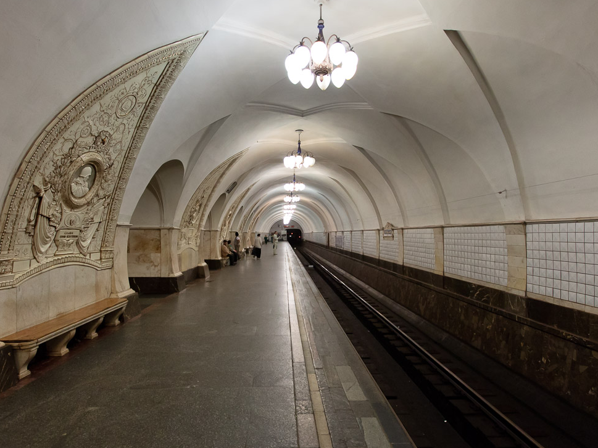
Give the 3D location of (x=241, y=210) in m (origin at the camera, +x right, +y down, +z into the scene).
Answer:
(-3.45, -0.79, 20.01)

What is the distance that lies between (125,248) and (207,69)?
10.9ft

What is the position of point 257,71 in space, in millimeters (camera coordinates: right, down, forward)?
(-643, -2330, 5220)

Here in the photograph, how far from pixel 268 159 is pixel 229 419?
10.3 metres

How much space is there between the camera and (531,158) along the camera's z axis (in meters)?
4.54

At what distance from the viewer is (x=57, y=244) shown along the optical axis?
4092 millimetres

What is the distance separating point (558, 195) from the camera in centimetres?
430

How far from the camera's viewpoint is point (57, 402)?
9.38 feet

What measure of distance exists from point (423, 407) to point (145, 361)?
3.61 m

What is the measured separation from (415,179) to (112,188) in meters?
6.34

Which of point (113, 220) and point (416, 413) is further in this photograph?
point (113, 220)

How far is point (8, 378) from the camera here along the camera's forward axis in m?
3.08

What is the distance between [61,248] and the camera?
165 inches

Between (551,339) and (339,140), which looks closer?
(551,339)

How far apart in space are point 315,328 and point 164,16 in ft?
16.2

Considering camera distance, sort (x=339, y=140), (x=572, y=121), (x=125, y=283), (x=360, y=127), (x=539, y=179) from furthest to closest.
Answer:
(x=339, y=140) > (x=360, y=127) > (x=125, y=283) > (x=539, y=179) > (x=572, y=121)

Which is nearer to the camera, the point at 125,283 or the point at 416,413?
the point at 416,413

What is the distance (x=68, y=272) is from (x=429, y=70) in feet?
18.0

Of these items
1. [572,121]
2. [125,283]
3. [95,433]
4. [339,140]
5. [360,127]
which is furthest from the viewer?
[339,140]

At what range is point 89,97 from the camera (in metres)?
3.52

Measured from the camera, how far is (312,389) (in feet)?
10.4

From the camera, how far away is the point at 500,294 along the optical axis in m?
5.57

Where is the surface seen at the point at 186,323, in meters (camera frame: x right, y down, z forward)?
(-1.88, 1.66, 5.50)
